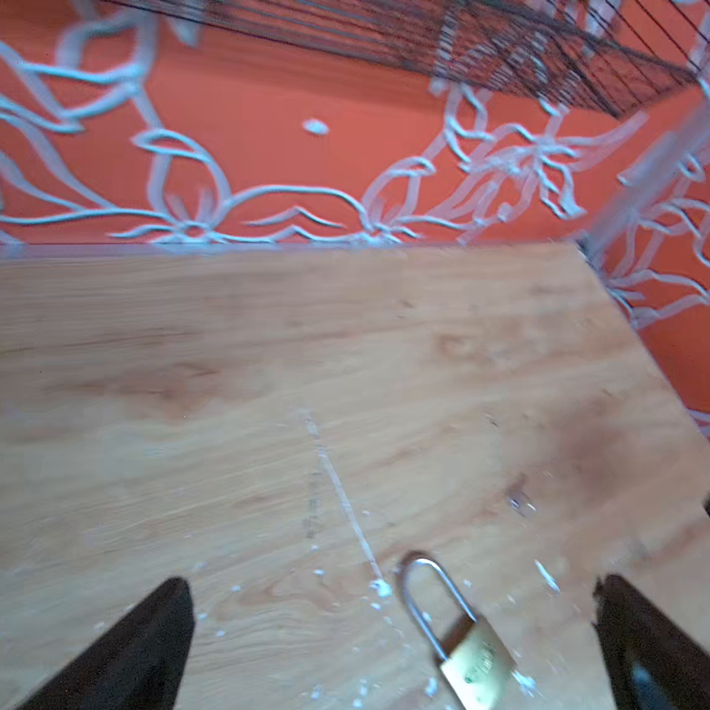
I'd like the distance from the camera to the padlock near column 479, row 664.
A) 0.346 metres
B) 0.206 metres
A
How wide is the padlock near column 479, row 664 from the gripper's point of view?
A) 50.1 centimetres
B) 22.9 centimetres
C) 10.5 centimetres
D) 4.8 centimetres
D
